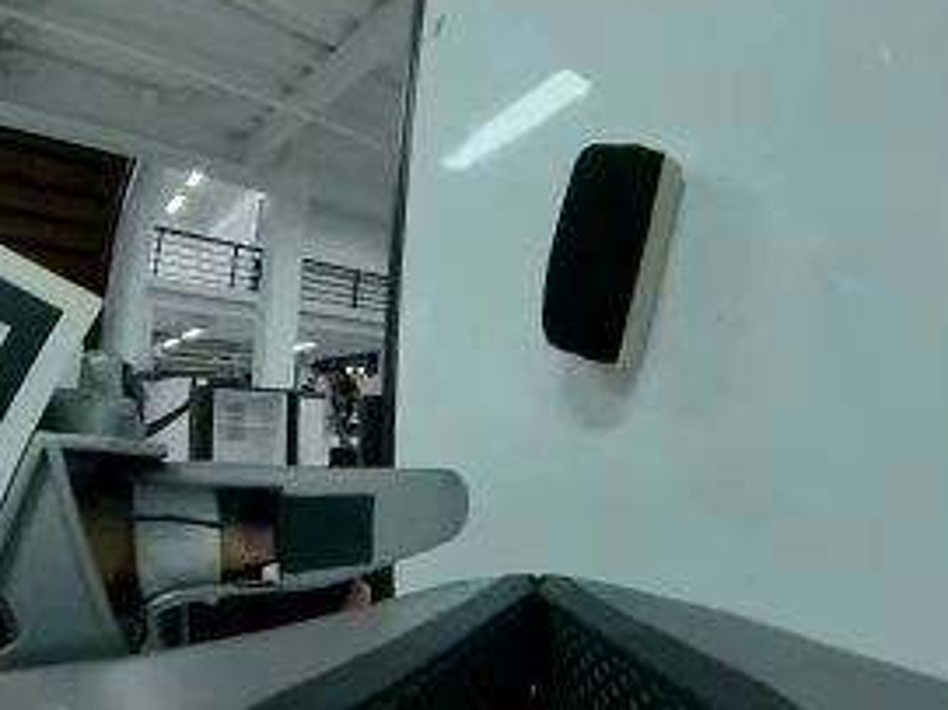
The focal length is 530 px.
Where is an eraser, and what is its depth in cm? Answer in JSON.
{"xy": [610, 257], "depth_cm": 24.3}
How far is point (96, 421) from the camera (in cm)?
9.3
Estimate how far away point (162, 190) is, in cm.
226.3
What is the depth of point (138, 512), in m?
0.10
